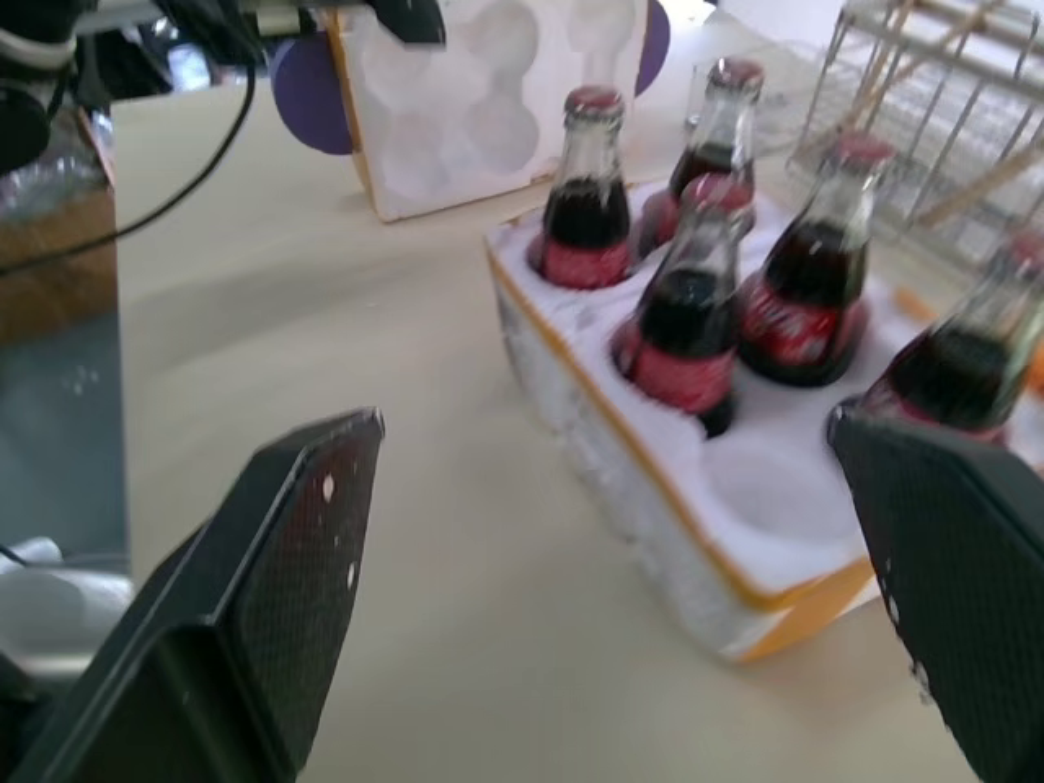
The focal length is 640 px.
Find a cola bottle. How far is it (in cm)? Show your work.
Pixel: (584, 248)
Edges: (578, 287), (615, 90)
Size in the image = √((615 − 578)² + (287 − 90)²) = 200 px
Physical size ≈ 9.9 cm
Distance = focal length × physical size / size in the image = 640 × 9.9 / 200 = 31.7 cm
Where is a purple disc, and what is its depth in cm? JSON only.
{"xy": [305, 88], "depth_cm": 48.4}
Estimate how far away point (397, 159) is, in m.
0.51
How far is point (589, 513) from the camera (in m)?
0.37
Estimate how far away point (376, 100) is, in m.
0.47
